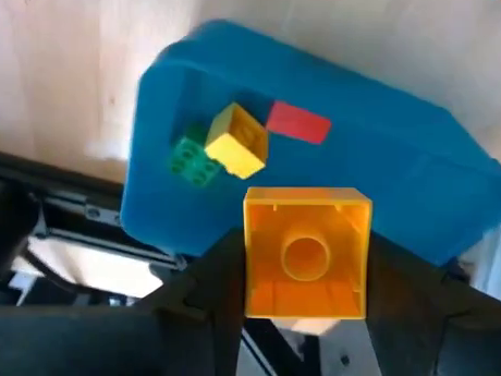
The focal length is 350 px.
What does the small yellow block located at (237,136) measure across?
approx. 4.0 centimetres
Okay, the small yellow block located at (237,136) versus the orange-yellow block located at (307,223): which one's closer to the camera?
the orange-yellow block
